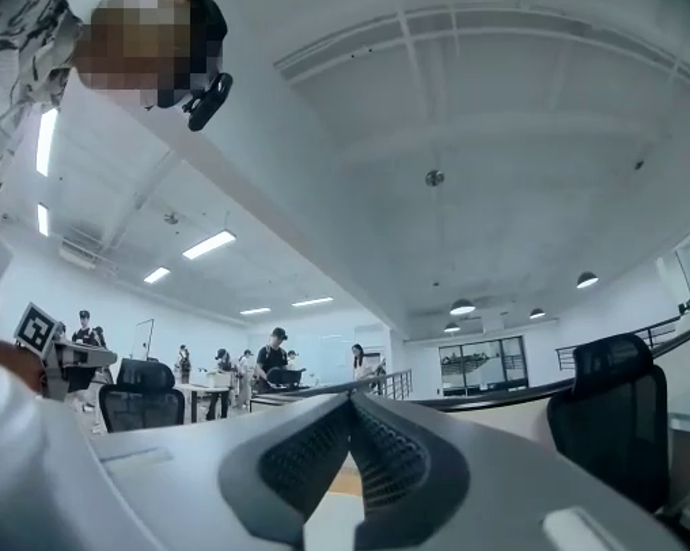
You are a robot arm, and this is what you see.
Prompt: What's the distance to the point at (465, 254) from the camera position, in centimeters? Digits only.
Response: 417

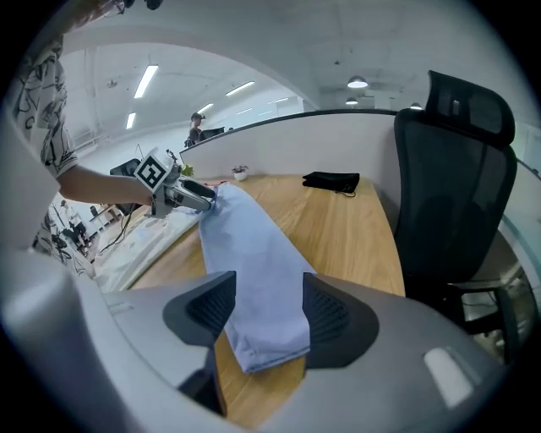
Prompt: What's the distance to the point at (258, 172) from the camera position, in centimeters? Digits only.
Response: 65

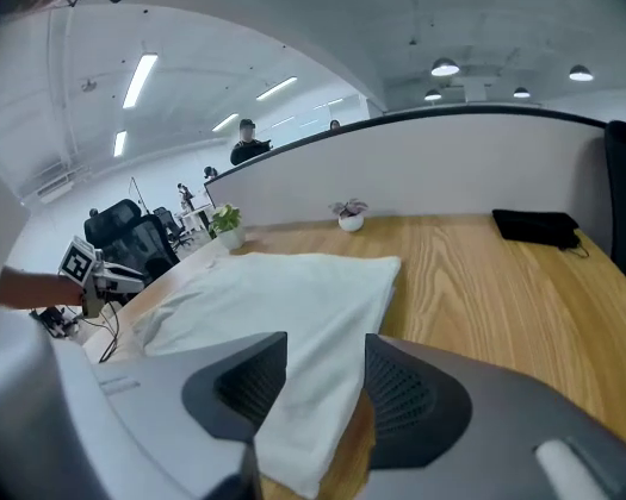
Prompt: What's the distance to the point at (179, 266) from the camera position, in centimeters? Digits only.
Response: 60

